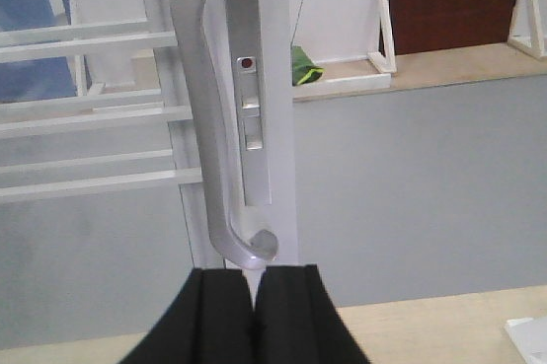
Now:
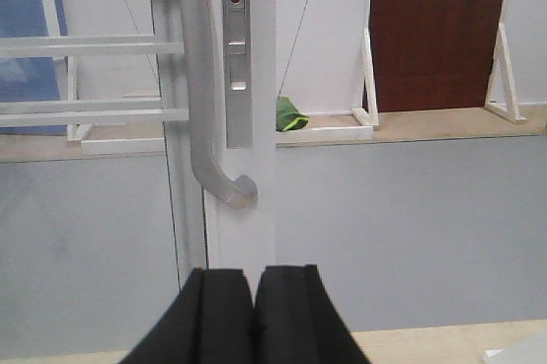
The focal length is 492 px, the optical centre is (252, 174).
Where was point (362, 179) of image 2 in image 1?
[380, 133]
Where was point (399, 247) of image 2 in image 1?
[419, 208]
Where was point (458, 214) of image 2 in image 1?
[480, 169]
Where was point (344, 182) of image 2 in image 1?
[361, 137]
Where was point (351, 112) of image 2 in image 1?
[367, 57]
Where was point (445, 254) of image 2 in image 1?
[466, 213]
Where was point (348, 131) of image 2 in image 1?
[364, 81]
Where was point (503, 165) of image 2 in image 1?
[526, 110]
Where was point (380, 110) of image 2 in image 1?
[397, 54]
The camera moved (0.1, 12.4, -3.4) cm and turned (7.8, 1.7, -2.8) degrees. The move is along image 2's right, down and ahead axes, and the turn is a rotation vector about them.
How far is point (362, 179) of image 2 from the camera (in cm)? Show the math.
Match in image 1: (380, 133)
Lens distortion: small
Without the rotation = (380, 133) rotated by (-7.8, -1.7, 2.8) degrees = (365, 206)
Parallax in y = 206 - 179 = 27 px
Pixels from centre = 206 - 174 = 32 px
Depth = (focal length * move down - pixels from centre * move ahead) / parallax = (492 * 12.4 - 32 * (-3.4)) / 27 = (6100.8 - (-108.8)) / 27 = 6209.6 / 27 = 230.0 cm
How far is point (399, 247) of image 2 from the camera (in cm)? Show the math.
Match in image 1: (419, 208)
Lens distortion: small
Without the rotation = (419, 208) rotated by (-7.8, -1.7, 2.8) degrees = (402, 284)
Parallax in y = 284 - 247 = 37 px
Pixels from centre = 284 - 174 = 110 px
Depth = (focal length * move down - pixels from centre * move ahead) / parallax = (492 * 12.4 - 110 * (-3.4)) / 37 = (6100.8 - (-374)) / 37 = 6474.8 / 37 = 175.0 cm
